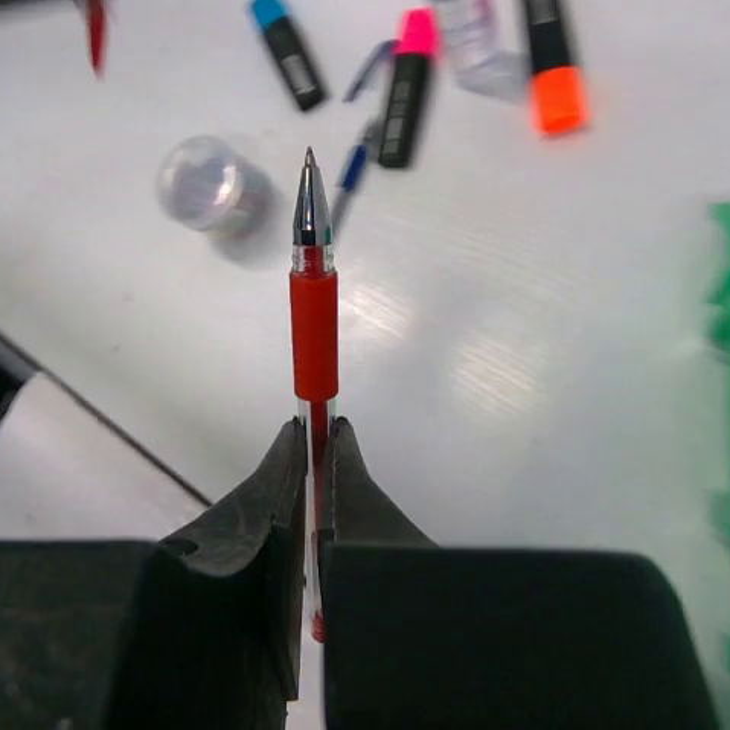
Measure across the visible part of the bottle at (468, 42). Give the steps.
Physical size ≈ 3.1 cm
Edge pixels: (445, 49), (498, 34)
Size in the image = √((498 - 445)² + (49 - 34)²) = 55 px
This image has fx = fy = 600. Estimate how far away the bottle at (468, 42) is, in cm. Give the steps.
Depth = focal length · physical size / size in the image = 600 · 3.1 / 55 = 33.8 cm
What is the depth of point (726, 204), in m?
0.277
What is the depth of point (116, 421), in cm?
43.1
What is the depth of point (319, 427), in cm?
13.8
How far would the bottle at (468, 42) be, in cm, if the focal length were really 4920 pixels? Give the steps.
Depth = focal length · physical size / size in the image = 4920 · 3.1 / 55 = 277.3 cm
